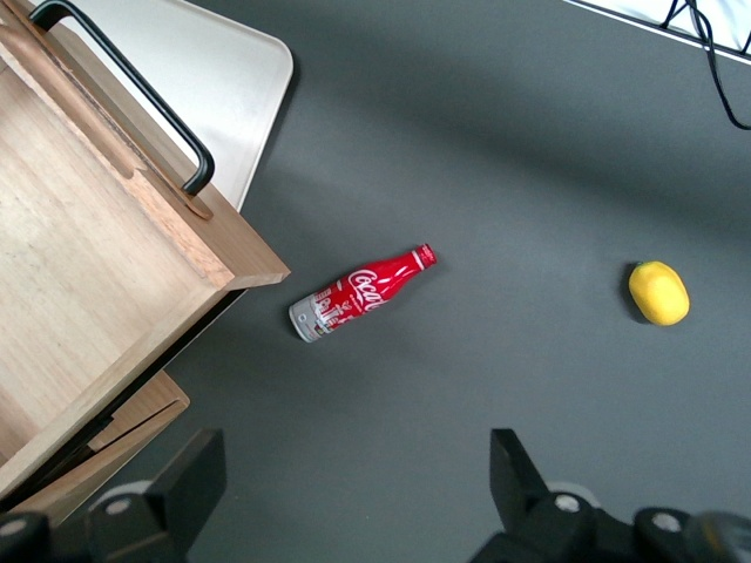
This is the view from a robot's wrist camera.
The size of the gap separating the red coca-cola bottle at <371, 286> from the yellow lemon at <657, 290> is 9.4 inches.
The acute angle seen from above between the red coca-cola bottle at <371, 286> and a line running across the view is 29 deg.
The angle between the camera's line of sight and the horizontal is 84 deg.
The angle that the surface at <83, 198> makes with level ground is 6 deg.
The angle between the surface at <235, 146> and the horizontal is 1 deg.
